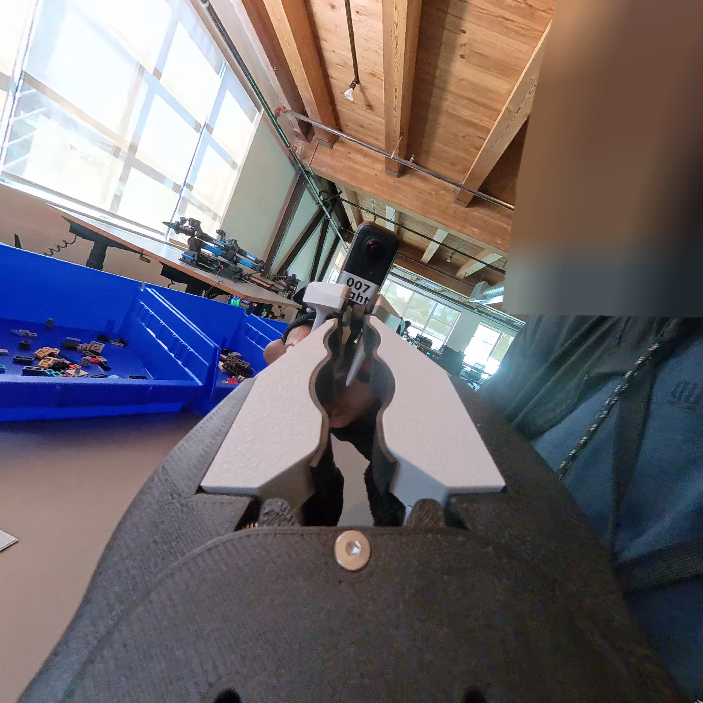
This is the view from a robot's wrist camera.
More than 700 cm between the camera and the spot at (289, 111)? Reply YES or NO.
NO
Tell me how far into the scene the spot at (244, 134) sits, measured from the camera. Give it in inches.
153.0 in
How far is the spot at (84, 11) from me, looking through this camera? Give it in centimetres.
203.1 cm
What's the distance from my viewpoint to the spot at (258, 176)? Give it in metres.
4.528 m
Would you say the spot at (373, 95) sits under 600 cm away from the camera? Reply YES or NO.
YES
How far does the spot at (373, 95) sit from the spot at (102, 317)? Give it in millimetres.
4527 mm
